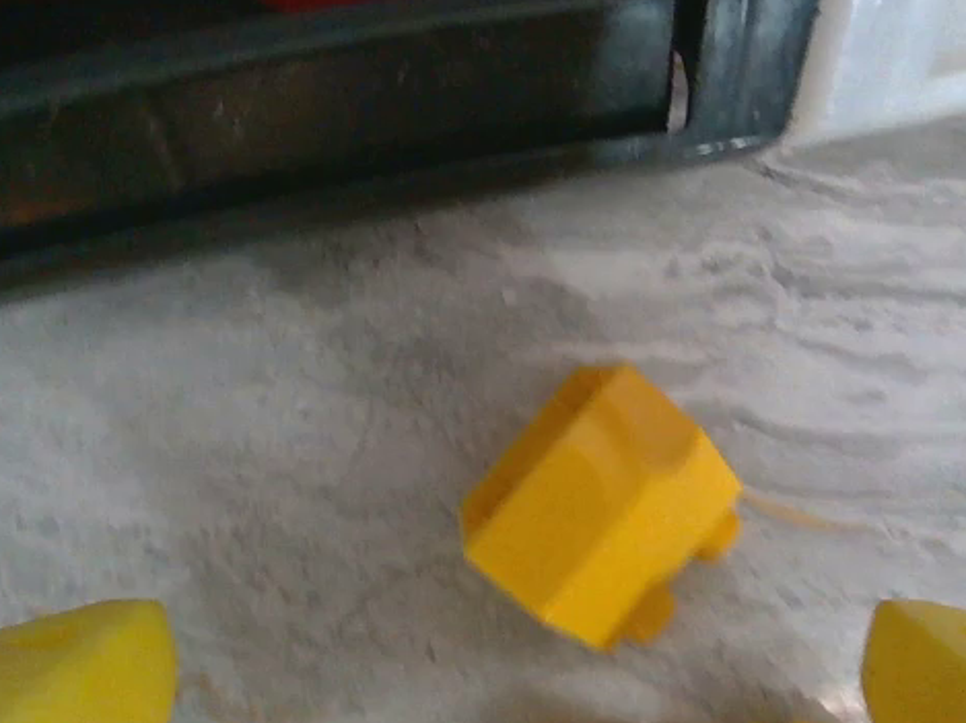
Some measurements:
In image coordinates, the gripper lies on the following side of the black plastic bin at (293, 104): right.
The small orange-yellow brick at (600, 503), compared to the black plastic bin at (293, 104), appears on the right side in the image.
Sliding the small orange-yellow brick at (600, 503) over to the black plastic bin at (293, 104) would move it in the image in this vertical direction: up.
